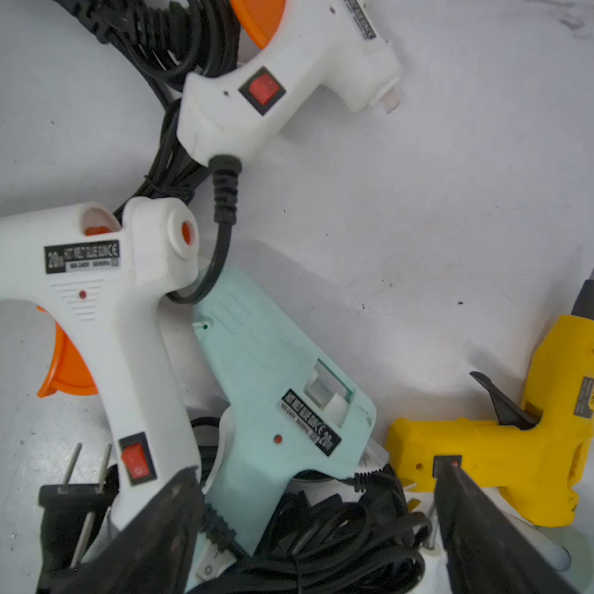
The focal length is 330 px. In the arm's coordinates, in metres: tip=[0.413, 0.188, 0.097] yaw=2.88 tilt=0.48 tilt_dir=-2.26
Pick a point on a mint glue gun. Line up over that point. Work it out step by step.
Mint glue gun: at (269, 369)
Going straight down, the gripper lands at: (304, 432)
Error right in the image ≈ -0.014 m
Error up in the image ≈ 0.022 m
Image right, in the arm's axes = (cos(yaw), sin(yaw)) = (cos(2.88), sin(2.88)) = (-0.966, 0.259)
Image up, in the arm's axes = (-sin(yaw), cos(yaw)) = (-0.259, -0.966)
Move = error right × image right + error up × image up = -0.014 × (-0.966, 0.259) + 0.022 × (-0.259, -0.966) = (0.008, -0.025) m
New position = tip + move = (0.413, 0.188) + (0.008, -0.025) = (0.421, 0.163) m
Length of the move = √(0.008² + (-0.025)²) = 0.026 m
Lined up already (within 0.02 m)? 0.026 ≥ 0.02, so no
